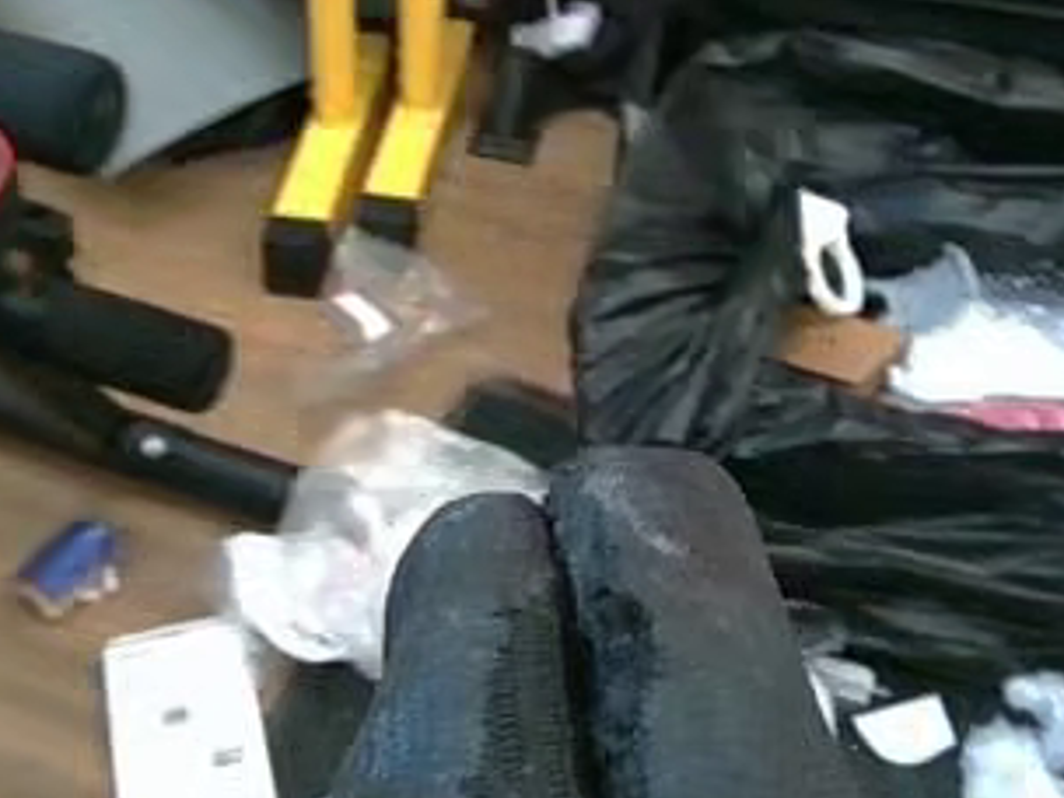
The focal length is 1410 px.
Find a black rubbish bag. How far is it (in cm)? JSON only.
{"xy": [974, 551], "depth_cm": 82.4}
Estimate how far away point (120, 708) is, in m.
0.843
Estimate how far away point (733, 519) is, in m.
0.089
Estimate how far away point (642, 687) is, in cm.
7.3
